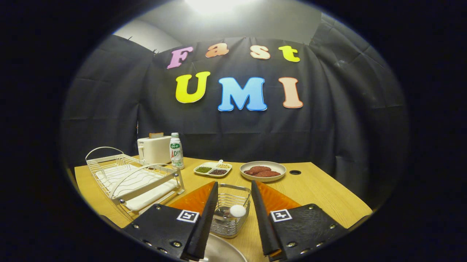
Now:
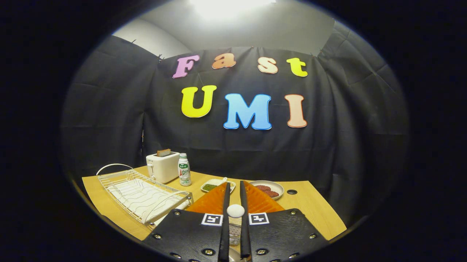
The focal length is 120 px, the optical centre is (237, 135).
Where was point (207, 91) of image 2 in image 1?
[200, 77]
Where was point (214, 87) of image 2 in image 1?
[208, 73]
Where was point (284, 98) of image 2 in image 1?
[277, 80]
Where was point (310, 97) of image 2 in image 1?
[304, 80]
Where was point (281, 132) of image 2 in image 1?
[277, 113]
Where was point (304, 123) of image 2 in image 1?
[300, 104]
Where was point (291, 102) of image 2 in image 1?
[285, 84]
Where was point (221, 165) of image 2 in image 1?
[217, 150]
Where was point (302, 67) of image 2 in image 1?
[294, 53]
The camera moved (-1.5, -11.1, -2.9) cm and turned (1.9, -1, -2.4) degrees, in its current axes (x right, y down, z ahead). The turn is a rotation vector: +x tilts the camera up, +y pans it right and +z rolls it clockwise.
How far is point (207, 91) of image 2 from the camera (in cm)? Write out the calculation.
Match in image 1: (200, 77)
Lens distortion: too large to triangulate
Depth by eye ≈ 87.3 cm
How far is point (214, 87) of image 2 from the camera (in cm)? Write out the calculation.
Match in image 1: (208, 73)
Lens distortion: too large to triangulate
Depth by eye ≈ 87.0 cm
